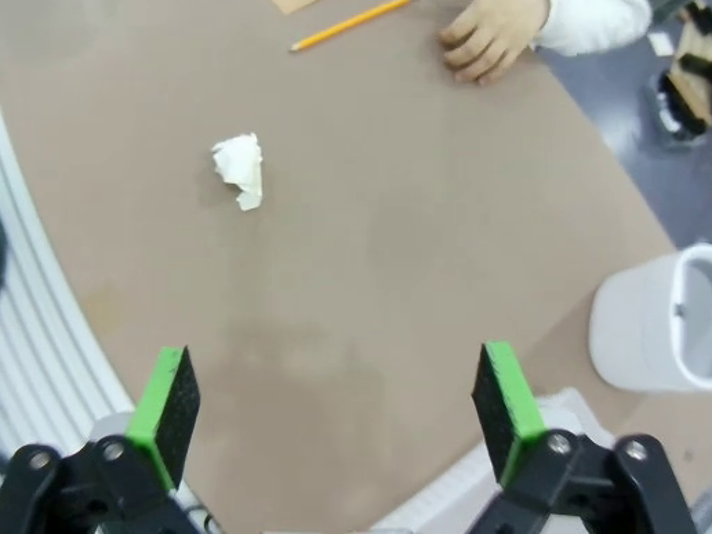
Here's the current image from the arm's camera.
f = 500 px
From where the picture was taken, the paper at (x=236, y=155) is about 46 centimetres away.
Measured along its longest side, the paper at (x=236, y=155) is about 7 centimetres.
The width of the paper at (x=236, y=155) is 4 centimetres.
